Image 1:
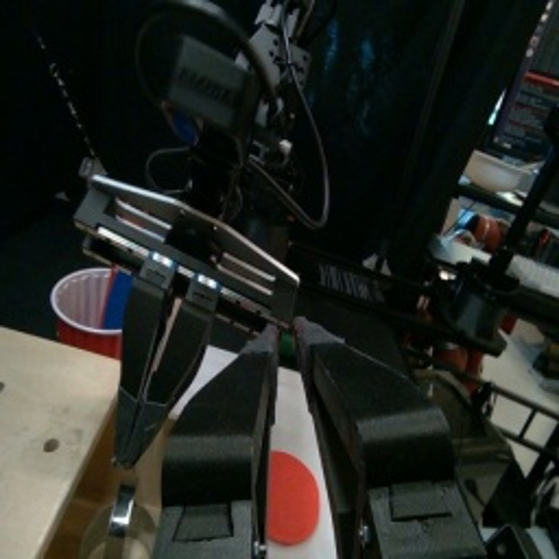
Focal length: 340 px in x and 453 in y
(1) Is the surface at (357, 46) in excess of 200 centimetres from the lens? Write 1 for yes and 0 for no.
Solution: 0
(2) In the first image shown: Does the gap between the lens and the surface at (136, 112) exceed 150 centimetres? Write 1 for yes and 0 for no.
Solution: 0
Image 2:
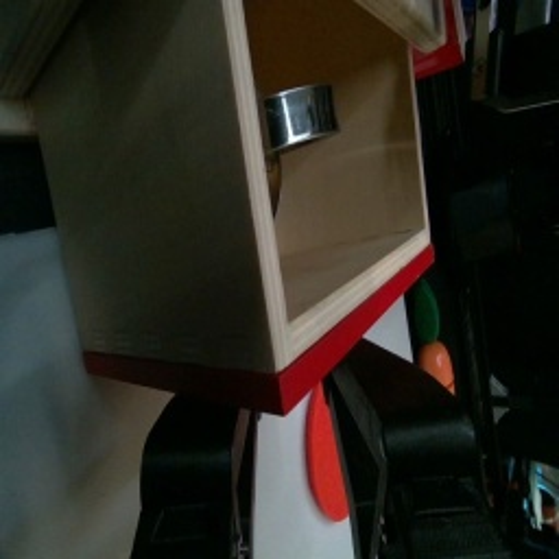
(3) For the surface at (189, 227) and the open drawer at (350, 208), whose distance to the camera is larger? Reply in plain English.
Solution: Of the surface at (189, 227) and the open drawer at (350, 208), the more remote from the camera is the open drawer at (350, 208).
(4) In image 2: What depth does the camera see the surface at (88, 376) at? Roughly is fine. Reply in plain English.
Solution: Relative to the camera, the surface at (88, 376) sits at a depth of 11 centimetres.
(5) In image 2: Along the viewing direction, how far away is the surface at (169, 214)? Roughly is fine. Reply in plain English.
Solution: From the lens, the surface at (169, 214) is about 7 centimetres away.
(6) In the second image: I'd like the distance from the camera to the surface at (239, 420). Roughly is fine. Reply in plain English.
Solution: The distance between the camera and the surface at (239, 420) comes out to 8 centimetres.
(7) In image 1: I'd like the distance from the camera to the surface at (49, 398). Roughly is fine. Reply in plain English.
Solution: From the lens, the surface at (49, 398) is about 23 centimetres away.
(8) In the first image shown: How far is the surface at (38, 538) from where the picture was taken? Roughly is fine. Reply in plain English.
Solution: From where the picture was taken, the surface at (38, 538) is about 17 centimetres away.
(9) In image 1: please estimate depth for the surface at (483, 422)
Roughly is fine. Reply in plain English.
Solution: The distance from the camera to the surface at (483, 422) is 86 centimetres.
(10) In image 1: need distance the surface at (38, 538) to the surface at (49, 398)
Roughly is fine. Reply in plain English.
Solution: Going straight from the surface at (38, 538) to the surface at (49, 398) covers 8 centimetres.
